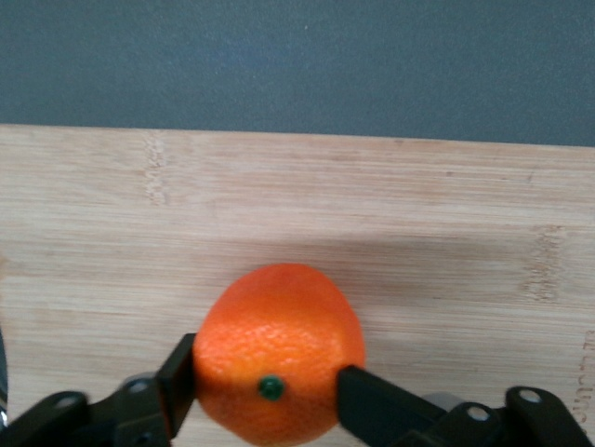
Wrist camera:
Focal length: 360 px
Vertical misalignment, gripper frame, to the board near <280, 196>: how much and which way?
Answer:
up 0.076 meters
Please report the left/right offset of the board near <280, 196> from the gripper.
Answer:
right 0.001 meters
What's the depth to the board near <280, 196>?
Answer:
around 0.166 meters
